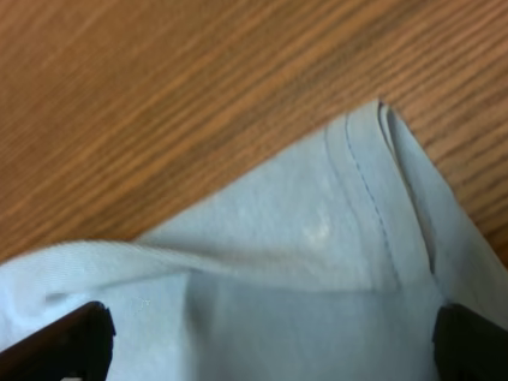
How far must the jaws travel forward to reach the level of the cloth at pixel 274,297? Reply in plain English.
2.0 cm more.
